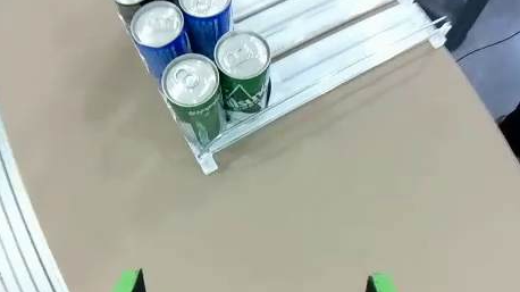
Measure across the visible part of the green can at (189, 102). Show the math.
Real size ~ 4.7 cm
Endpoints: (173, 110), (219, 88)
Size in pixels = sqrt((219 - 173)**2 + (110 - 88)**2) = 51 px
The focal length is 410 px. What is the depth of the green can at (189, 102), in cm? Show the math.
Distance from the camera = focal length * real size / size in pixels = 410 * 4.7 / 51 = 37.8 cm
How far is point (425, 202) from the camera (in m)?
0.471
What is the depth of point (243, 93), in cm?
39.5
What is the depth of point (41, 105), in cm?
51.0
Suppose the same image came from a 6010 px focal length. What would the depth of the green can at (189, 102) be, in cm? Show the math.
Distance from the camera = focal length * real size / size in pixels = 6010 * 4.7 / 51 = 553.9 cm
